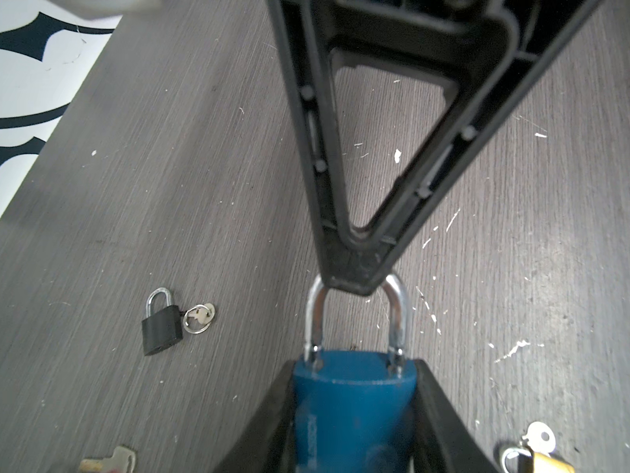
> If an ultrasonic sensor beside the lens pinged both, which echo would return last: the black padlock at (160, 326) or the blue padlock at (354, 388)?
the black padlock
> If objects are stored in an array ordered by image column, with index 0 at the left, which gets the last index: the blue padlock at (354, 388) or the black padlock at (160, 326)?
the blue padlock
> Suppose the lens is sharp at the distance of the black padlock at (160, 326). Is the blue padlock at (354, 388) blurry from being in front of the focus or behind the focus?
in front of the focus
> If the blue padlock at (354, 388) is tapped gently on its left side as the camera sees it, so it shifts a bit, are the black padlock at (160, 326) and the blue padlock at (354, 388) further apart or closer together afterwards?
further apart
